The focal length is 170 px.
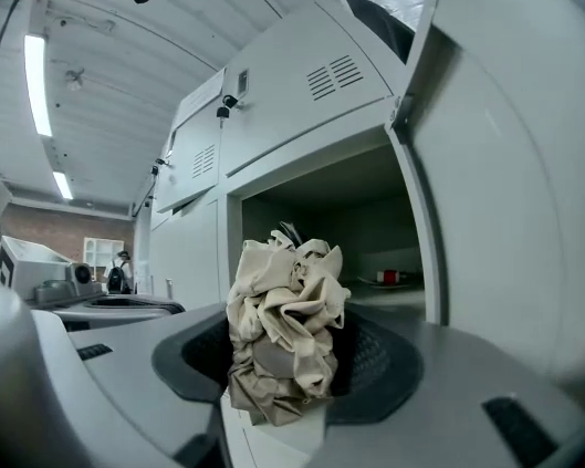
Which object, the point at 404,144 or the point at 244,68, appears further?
the point at 244,68

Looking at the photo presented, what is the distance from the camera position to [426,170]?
0.109 metres

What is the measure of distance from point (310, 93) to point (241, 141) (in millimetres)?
134

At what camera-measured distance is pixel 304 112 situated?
0.594 feet

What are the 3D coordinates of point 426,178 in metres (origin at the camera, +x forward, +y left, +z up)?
(0.111, -0.110, 0.043)

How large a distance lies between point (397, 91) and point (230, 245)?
0.302m

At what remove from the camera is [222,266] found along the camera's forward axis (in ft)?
0.862

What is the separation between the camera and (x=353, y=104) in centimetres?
14.6

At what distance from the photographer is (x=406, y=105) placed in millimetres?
93

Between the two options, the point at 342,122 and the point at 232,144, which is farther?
the point at 232,144

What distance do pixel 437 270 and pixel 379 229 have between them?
0.377 metres

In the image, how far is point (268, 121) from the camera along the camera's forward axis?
215mm

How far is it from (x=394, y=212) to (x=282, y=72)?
1.445ft

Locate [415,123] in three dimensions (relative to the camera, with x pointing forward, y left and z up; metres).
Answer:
(0.102, -0.103, 0.089)

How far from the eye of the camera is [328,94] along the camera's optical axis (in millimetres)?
162

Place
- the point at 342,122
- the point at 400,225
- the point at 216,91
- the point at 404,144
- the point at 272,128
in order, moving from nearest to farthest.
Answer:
the point at 404,144 < the point at 342,122 < the point at 272,128 < the point at 216,91 < the point at 400,225

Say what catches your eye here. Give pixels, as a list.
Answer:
- cloth (285, 319)

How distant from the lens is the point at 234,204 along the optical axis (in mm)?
272
